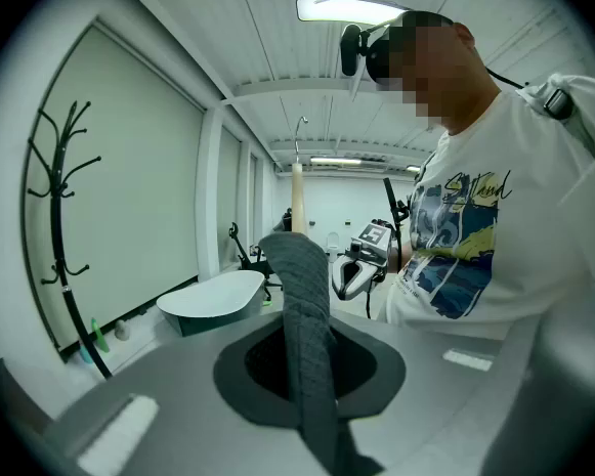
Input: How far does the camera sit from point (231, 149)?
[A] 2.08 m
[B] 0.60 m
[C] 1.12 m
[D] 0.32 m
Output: A
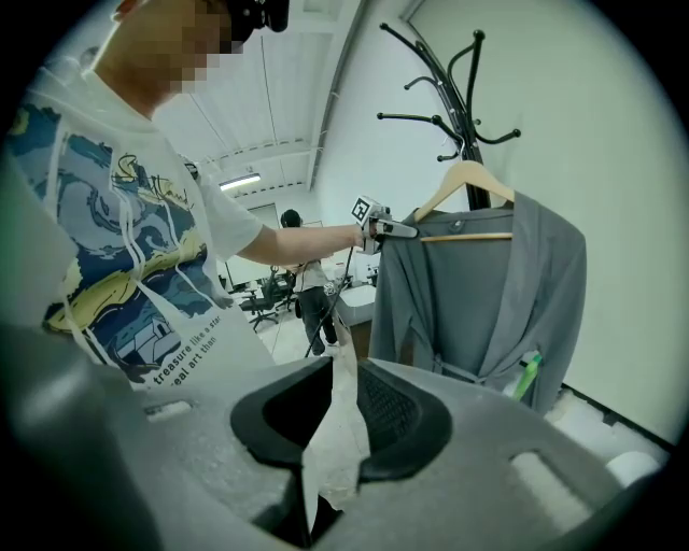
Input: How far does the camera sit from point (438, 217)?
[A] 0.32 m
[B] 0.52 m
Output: A
